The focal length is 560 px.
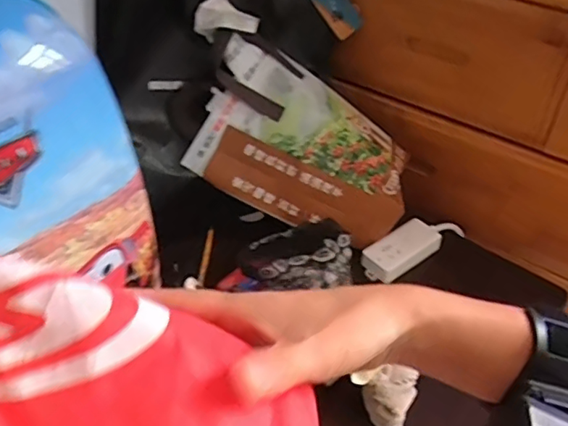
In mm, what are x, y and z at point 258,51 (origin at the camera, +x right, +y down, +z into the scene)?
(-38, -237, 816)

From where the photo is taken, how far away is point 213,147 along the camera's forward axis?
31.88 inches

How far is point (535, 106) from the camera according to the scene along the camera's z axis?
805 millimetres

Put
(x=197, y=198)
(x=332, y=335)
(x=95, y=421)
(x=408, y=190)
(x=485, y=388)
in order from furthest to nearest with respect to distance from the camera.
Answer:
1. (x=408, y=190)
2. (x=197, y=198)
3. (x=485, y=388)
4. (x=332, y=335)
5. (x=95, y=421)

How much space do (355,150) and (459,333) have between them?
54.3cm

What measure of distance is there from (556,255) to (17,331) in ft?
2.976

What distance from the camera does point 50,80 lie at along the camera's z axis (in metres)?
0.443

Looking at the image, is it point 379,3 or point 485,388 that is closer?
point 485,388

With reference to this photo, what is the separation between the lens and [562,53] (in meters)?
0.737

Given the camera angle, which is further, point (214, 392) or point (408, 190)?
point (408, 190)

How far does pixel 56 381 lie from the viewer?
0.672ft

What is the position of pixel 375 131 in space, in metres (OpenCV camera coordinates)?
(0.144, -0.128, 0.871)

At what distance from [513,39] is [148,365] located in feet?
2.384

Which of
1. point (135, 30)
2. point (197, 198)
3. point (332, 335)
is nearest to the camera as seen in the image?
point (332, 335)

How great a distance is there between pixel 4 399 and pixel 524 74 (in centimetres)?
78.0

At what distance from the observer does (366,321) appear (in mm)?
269

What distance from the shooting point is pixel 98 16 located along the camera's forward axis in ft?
2.267

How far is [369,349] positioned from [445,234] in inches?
25.27

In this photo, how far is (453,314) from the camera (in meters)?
0.288

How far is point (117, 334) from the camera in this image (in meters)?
0.213

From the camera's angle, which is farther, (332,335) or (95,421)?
(332,335)

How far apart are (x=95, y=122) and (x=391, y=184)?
453mm

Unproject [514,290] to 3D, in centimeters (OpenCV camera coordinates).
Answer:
(35.5, 11.9, 85.8)
